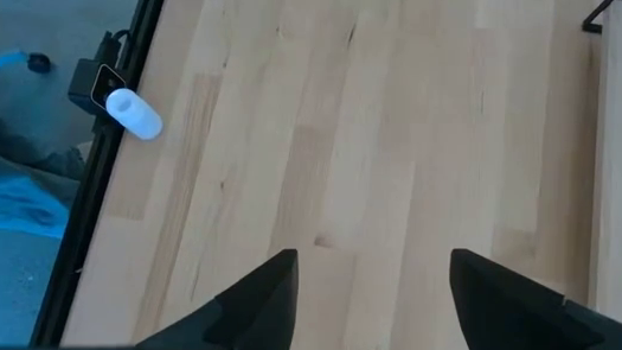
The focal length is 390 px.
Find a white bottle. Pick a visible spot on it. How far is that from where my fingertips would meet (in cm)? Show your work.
Where the fingertips would meet: at (370, 265), depth ≈ 10.9 cm
White bottle: at (127, 108), depth ≈ 37.7 cm
Forward = object depth − fingertip depth = 37.7 − 10.9 = 26.8 cm
Right of the fingertips ≈ -21.4 cm
Down from the fingertips ≈ -10.8 cm
Straight-line distance = √(forward² + right² + down²) = √(26.8² + (-21.4)² + (-10.8)²) = 36.0 cm
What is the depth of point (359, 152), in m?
0.432
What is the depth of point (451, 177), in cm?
42.8
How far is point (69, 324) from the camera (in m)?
0.394
